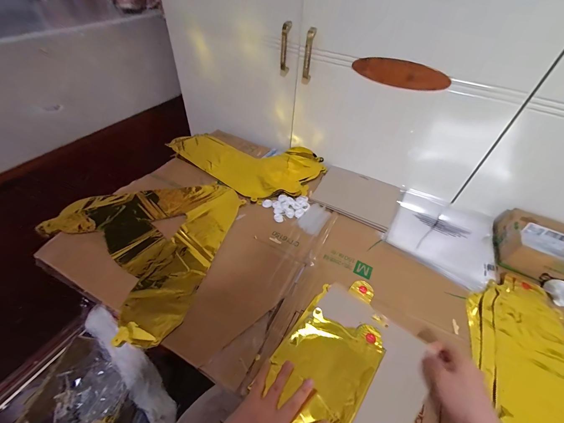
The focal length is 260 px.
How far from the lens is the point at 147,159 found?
43.12 inches

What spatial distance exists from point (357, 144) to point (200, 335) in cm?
59.6

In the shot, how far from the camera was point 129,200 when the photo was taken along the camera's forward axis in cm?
62.8

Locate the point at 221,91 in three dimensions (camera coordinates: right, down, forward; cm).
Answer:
(-21.6, -43.2, 94.4)

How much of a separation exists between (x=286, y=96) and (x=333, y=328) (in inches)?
23.06

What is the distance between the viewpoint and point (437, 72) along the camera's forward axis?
51.8 cm

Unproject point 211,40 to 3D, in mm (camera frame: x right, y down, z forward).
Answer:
(-216, -526, 803)

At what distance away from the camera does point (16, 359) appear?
1.025 metres

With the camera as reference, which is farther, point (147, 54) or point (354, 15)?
point (147, 54)

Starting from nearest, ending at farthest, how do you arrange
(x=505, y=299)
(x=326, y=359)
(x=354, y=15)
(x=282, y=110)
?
(x=326, y=359) < (x=505, y=299) < (x=354, y=15) < (x=282, y=110)

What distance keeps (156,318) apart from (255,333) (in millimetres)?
167

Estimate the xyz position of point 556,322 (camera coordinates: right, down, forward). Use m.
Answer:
(0.488, 0.197, 0.466)

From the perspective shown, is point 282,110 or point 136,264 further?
point 282,110

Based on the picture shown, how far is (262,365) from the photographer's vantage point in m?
0.403

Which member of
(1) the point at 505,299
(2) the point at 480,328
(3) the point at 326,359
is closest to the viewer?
(3) the point at 326,359

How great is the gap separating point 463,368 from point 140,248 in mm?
563

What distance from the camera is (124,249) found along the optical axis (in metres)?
0.530

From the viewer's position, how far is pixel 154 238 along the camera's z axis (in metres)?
0.544

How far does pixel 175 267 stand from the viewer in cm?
50.7

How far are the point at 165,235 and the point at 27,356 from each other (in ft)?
3.471

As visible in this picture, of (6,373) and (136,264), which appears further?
(6,373)

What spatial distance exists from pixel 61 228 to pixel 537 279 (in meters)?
0.983

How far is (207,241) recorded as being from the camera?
0.554 meters
